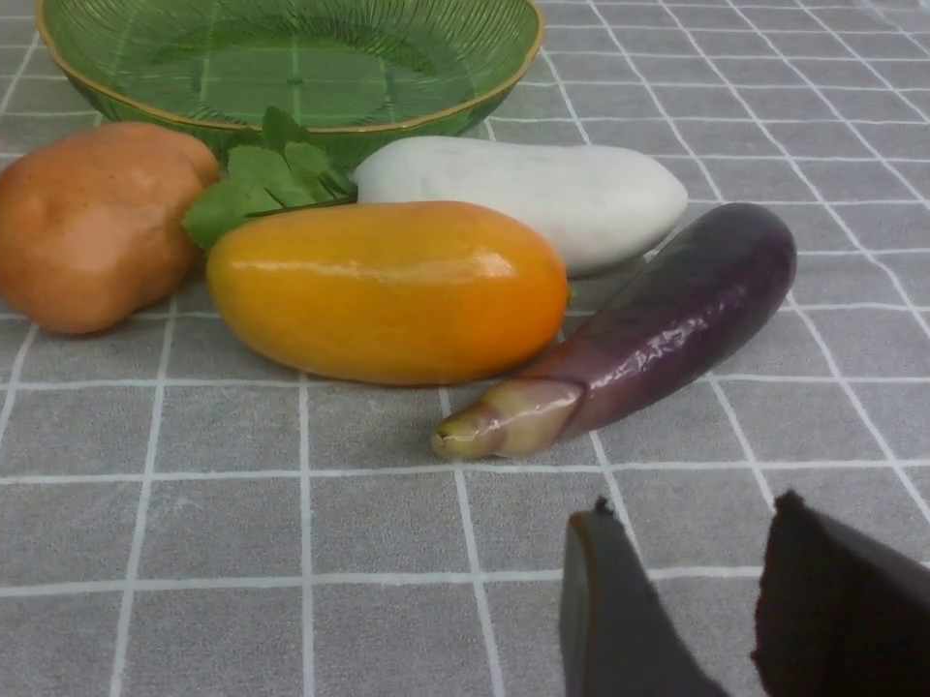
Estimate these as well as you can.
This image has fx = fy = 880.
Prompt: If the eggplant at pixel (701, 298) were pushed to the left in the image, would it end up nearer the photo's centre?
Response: Yes

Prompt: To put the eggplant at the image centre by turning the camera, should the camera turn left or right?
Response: Right

